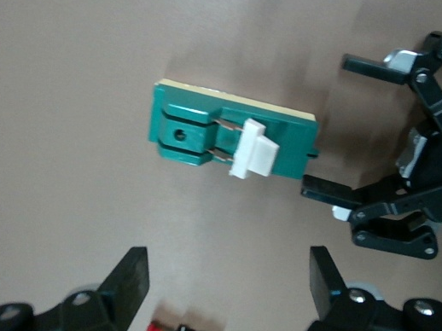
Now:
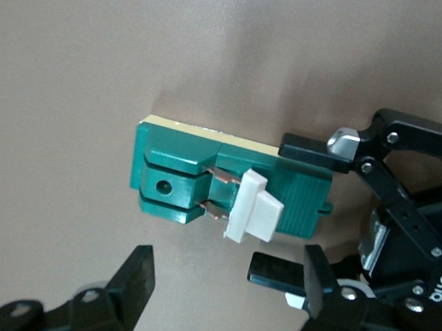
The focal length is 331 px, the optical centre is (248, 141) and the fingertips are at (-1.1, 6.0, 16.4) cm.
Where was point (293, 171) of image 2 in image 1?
[285, 121]
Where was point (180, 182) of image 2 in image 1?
[193, 130]
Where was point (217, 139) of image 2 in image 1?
[221, 97]
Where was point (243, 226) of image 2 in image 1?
[246, 165]
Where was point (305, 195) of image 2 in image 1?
[296, 140]
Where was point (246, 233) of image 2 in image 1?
[248, 170]
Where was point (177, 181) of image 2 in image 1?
[190, 129]
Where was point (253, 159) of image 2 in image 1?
[252, 112]
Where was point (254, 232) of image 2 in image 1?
[255, 169]
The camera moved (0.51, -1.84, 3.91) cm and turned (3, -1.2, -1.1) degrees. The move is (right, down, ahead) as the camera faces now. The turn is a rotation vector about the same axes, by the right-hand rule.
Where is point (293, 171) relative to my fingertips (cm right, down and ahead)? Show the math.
In image 1: (285, 121)
Lens distortion: small
With the camera's turn undone = (285, 121) rotated by (-3, 1.2, 1.1) degrees = (292, 139)
Disparity in y = 139 - 171 = -32 px
Pixels from centre = 139 - 141 = -2 px
Depth = (focal length × move down - pixels from centre × move ahead) / disparity = (331 × (-1.84) - (-2) × 3.91) / (-32) = (-609.04 - (-7.82)) / (-32) = -601.22 / (-32) = 18.8 cm
Right of the camera = (x - centre x) × depth / focal length = (293 - 248) × 18.8 / 331 = 2.6 cm
Down from the camera = (y - centre y) × depth / focal length = (171 - 141) × 18.8 / 331 = 1.7 cm
Offset = (right, down, depth) - fingertips = (2.6, 1.7, 18.8) - (-1.1, 6.0, 16.4) = (3.7, -4.3, 2.4) cm
Between the fingers? no
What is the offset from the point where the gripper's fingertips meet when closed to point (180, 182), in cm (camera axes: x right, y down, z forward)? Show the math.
In image 1: (193, 130)
Lens distortion: small
With the camera's turn undone = (193, 130) rotated by (-3, 1.2, 1.1) degrees = (200, 146)
Disparity in y = 146 - 182 = -36 px
Pixels from centre = 146 - 141 = 5 px
Depth = (focal length × move down - pixels from centre × move ahead) / disparity = (331 × (-1.84) - 5 × 3.91) / (-36) = (-609.04 - 19.55) / (-36) = -628.59 / (-36) = 17.5 cm
Right of the camera = (x - centre x) × depth / focal length = (180 - 248) × 17.5 / 331 = -3.6 cm
Down from the camera = (y - centre y) × depth / focal length = (182 - 141) × 17.5 / 331 = 2.2 cm
Offset = (right, down, depth) - fingertips = (-3.6, 2.2, 17.5) - (-1.1, 6.0, 16.4) = (-2.5, -3.8, 1.1) cm
Between the fingers? no
